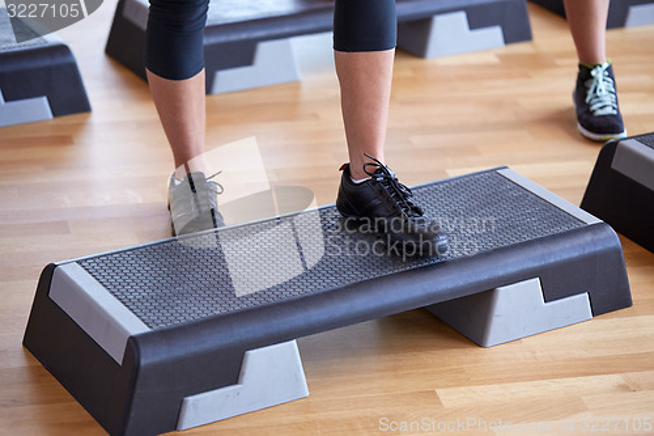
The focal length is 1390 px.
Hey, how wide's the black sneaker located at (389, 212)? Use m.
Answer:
0.09
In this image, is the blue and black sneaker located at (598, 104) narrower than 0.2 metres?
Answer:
yes
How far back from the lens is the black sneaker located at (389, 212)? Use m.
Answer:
2.23
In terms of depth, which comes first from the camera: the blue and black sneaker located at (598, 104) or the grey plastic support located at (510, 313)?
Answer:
grey plastic support
